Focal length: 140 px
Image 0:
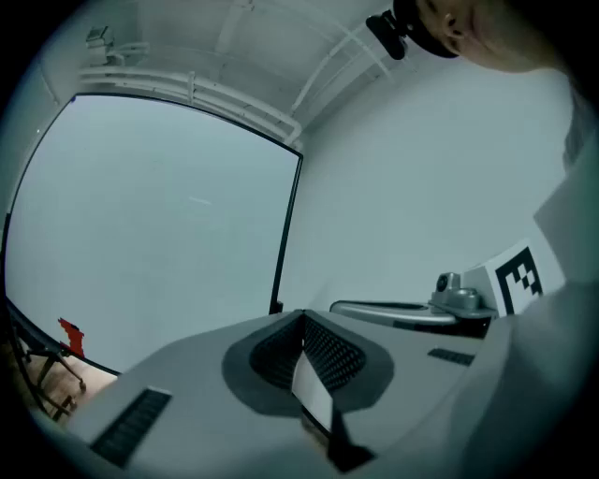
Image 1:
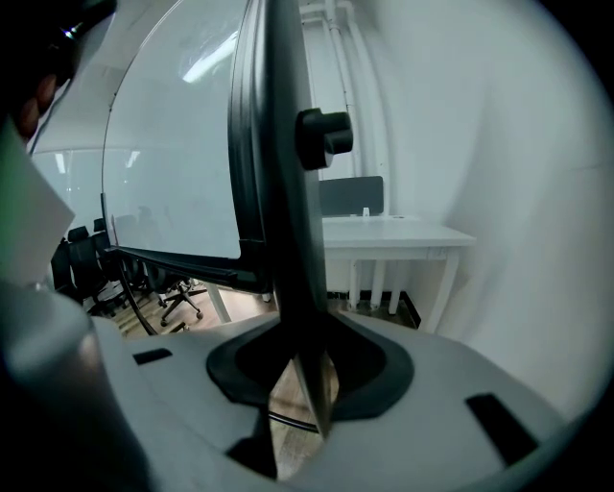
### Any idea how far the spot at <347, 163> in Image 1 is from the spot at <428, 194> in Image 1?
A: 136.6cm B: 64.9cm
B

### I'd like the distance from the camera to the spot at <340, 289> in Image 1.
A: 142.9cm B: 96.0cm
A

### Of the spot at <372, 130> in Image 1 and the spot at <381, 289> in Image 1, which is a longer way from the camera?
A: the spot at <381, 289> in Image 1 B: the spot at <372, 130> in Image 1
A

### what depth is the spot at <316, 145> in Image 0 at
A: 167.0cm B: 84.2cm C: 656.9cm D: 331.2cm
A

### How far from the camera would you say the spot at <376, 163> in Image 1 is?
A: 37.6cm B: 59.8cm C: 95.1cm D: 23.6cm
C

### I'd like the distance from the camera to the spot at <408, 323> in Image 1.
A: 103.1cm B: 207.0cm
A

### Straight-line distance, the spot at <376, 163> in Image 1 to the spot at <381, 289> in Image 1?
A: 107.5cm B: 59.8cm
A

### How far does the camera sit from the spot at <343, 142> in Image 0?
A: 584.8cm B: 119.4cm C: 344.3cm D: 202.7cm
B

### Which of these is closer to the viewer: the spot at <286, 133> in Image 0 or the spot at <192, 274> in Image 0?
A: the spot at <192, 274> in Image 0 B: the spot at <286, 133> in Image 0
A

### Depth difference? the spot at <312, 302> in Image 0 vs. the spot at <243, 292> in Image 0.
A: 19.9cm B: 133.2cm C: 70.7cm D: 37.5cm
C

